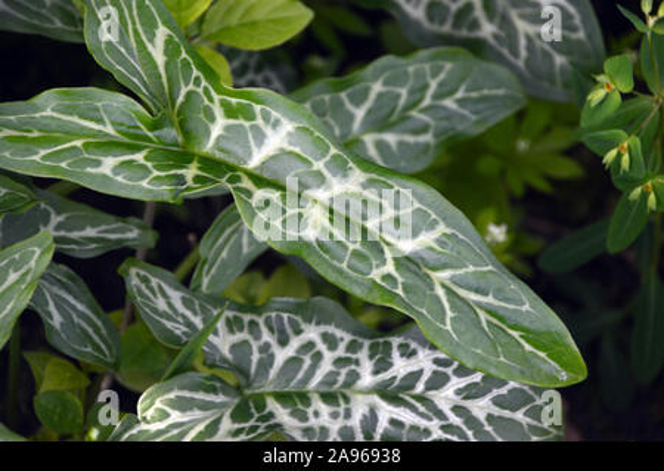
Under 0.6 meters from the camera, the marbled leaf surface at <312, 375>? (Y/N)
Y.
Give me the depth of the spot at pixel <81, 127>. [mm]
341
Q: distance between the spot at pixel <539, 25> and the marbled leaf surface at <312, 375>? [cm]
16.5
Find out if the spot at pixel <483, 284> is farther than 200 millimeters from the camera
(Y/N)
Y.
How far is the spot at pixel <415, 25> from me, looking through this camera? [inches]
16.9
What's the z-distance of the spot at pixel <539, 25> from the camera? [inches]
16.4
